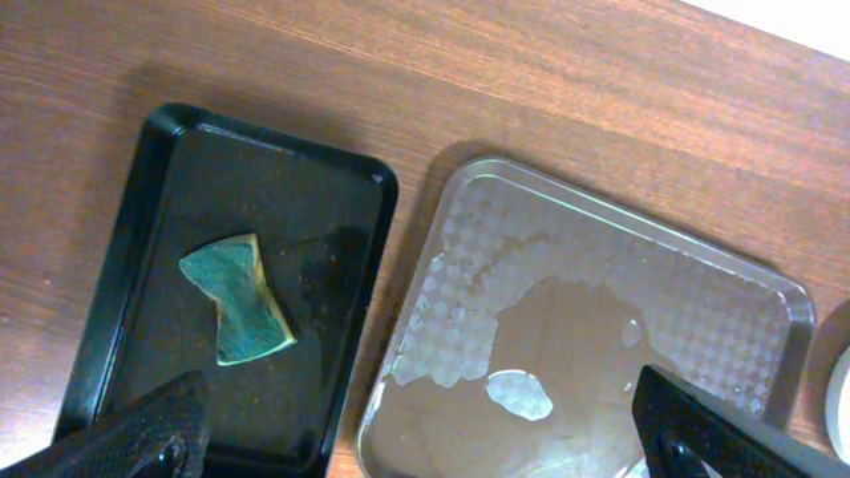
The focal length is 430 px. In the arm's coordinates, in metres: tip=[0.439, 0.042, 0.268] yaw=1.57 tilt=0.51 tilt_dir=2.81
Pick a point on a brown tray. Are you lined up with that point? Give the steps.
Brown tray: pixel (425, 445)
Spot straight below the gripper: (366, 288)
Offset right in the image ~ 0.054 m
Offset up in the image ~ -0.140 m
Image right, in the arm's axes = (cos(yaw), sin(yaw)) = (cos(1.57), sin(1.57)) = (0.001, 1.000)
Image up, in the arm's axes = (-sin(yaw), cos(yaw)) = (-1.000, 0.001)
Move = offset right * image right + offset up * image up = 0.054 * (0.001, 1.000) + (-0.140) * (-1.000, 0.001) = (0.140, 0.054) m
New position = tip + move = (0.439, 0.042) + (0.140, 0.054) = (0.579, 0.096) m
Length of the move = sqrt(0.140**2 + 0.054**2) = 0.150 m
Lined up (within 0.02 m)? 0.150 >= 0.02, so no
